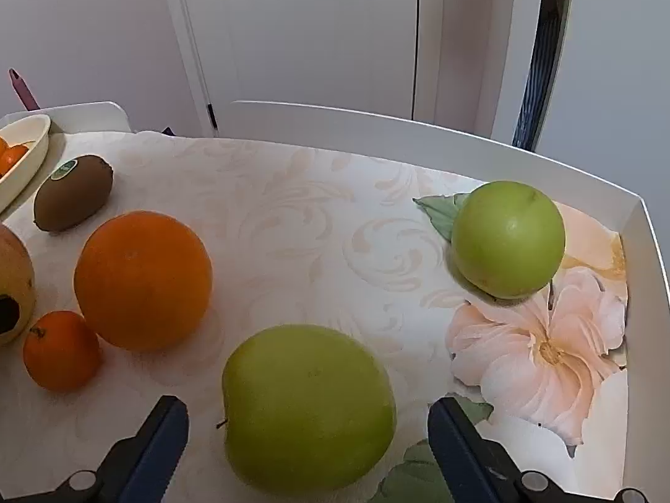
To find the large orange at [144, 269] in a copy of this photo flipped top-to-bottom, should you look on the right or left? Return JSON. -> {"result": "left"}
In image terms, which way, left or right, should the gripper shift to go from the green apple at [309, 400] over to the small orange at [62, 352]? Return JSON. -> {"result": "left"}
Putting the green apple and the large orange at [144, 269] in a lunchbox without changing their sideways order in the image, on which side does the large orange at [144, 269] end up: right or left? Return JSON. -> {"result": "left"}
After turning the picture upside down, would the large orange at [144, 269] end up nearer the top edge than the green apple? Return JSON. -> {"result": "no"}
